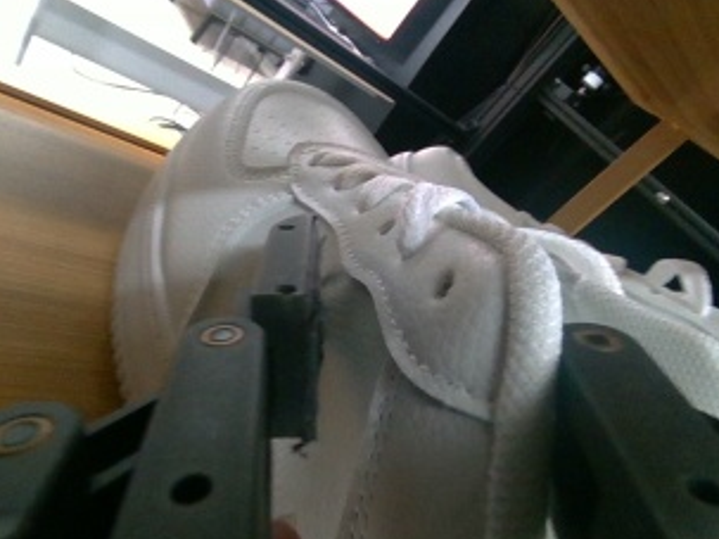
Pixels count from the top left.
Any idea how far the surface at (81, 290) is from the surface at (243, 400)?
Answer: about 125 millimetres
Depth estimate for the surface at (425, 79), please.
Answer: about 1492 millimetres
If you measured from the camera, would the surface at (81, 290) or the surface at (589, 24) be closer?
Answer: the surface at (81, 290)
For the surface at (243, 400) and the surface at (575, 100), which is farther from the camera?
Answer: the surface at (575, 100)
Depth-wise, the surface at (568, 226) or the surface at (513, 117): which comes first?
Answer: the surface at (568, 226)
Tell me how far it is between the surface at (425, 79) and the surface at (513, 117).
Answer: about 298 millimetres
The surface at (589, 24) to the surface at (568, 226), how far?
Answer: about 139 millimetres
